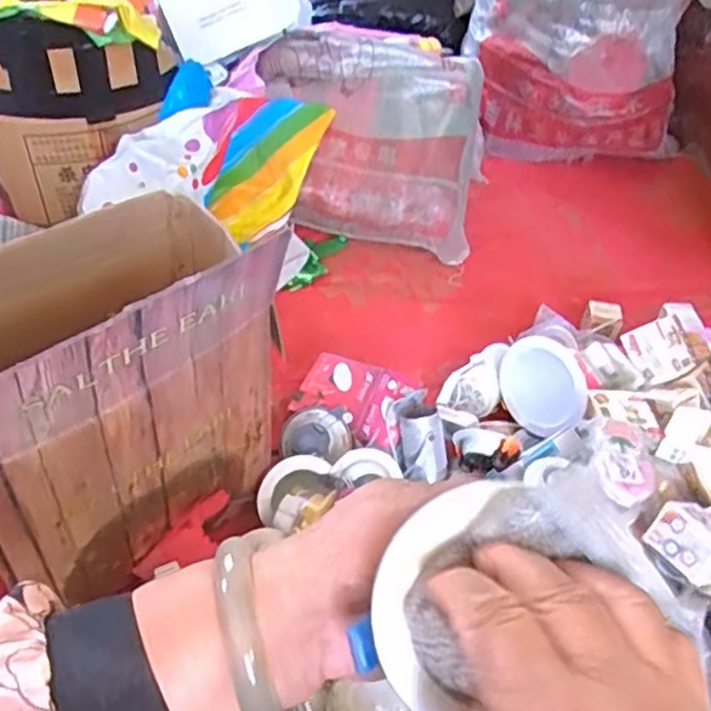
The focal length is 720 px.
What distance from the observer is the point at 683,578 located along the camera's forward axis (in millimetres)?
740

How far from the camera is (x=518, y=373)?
1000 millimetres

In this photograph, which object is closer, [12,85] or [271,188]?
[12,85]

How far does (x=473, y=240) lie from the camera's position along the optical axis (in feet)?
4.550

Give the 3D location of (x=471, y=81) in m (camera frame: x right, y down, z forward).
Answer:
(0.207, -0.489, 1.294)

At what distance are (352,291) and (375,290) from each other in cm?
4.1

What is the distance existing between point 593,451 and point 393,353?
1.541 feet

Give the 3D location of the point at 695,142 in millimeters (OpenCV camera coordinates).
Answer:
(798, -499, 1700)

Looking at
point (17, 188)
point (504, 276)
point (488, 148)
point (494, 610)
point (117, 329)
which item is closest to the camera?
point (494, 610)

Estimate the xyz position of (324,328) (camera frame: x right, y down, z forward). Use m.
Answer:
(-0.052, -0.046, 1.208)

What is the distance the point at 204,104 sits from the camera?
124.7 centimetres

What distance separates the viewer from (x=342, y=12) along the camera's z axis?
1629 mm

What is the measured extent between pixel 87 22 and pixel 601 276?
1.003 m

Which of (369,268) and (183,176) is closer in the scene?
(183,176)

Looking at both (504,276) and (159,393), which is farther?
(504,276)

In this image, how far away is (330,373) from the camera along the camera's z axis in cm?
103.5

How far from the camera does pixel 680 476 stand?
861 millimetres

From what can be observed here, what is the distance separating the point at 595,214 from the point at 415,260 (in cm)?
52.5

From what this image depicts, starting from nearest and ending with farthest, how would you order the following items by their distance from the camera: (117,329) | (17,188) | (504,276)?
(117,329)
(17,188)
(504,276)

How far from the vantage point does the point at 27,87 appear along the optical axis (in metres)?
1.075

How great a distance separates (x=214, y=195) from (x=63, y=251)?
0.528 metres

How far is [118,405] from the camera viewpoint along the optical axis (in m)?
0.592

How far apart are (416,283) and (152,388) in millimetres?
769
